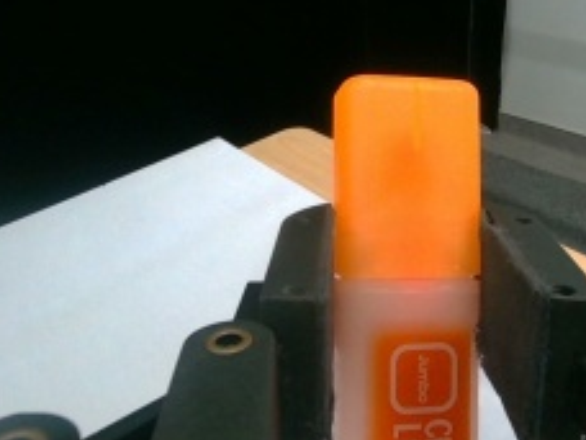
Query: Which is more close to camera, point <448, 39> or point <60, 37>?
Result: point <60, 37>
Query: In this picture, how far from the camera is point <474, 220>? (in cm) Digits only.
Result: 9.4
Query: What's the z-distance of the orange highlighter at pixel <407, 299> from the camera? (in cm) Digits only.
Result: 9.2
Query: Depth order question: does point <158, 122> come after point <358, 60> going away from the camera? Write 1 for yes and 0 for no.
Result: 0
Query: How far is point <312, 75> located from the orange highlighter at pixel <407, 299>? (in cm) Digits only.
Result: 128.6
